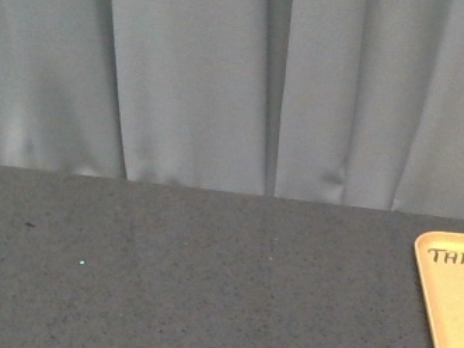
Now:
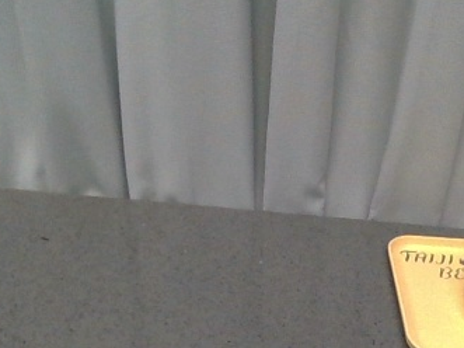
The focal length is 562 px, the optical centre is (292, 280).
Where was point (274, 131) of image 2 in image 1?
[289, 109]
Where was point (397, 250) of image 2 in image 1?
[424, 248]
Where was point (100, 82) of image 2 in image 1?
[94, 47]
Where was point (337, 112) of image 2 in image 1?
[362, 90]
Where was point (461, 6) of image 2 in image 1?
out of view
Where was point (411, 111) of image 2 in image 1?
[447, 91]
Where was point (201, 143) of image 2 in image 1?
[207, 121]
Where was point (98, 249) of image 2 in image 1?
[89, 238]
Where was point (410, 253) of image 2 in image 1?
[438, 252]
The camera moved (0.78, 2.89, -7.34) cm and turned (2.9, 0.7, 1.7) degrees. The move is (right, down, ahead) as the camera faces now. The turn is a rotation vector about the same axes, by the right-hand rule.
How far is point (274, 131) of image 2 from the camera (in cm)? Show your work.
Match in image 1: (289, 109)
Lens distortion: small
Corrected for the turn = (289, 109) rotated by (-2.9, -0.7, -1.7) degrees = (278, 140)
Disparity in y = 140 - 131 = 9 px, too small to triangulate
Depth ≈ 69.6 cm
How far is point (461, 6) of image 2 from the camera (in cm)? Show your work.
Match in image 1: out of view, so can't triangulate
Depth ≈ 60.2 cm
